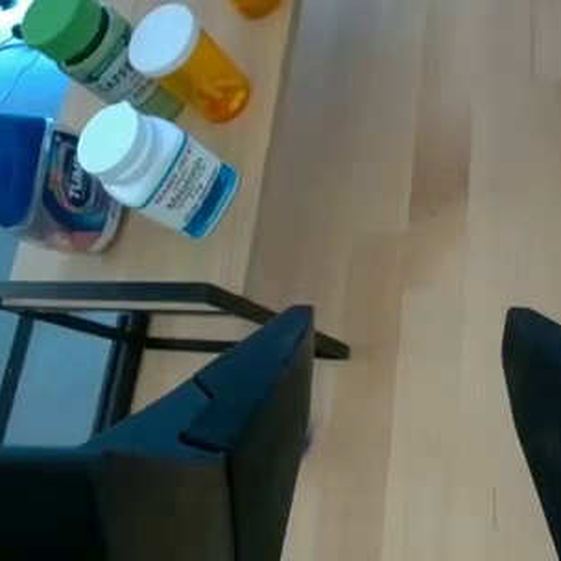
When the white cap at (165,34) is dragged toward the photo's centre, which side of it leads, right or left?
Right

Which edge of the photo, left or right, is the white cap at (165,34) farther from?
Right

